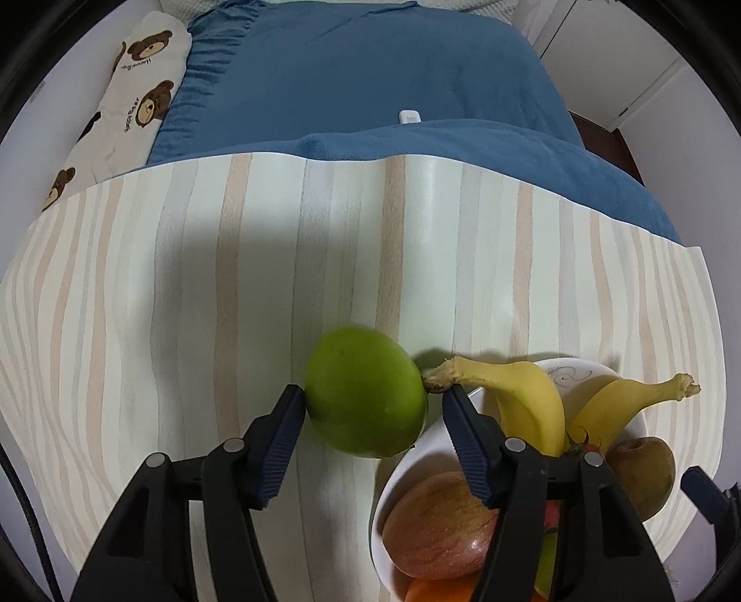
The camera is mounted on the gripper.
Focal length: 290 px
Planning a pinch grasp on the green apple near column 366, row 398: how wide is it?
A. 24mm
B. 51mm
B
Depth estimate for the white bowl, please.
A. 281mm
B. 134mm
B
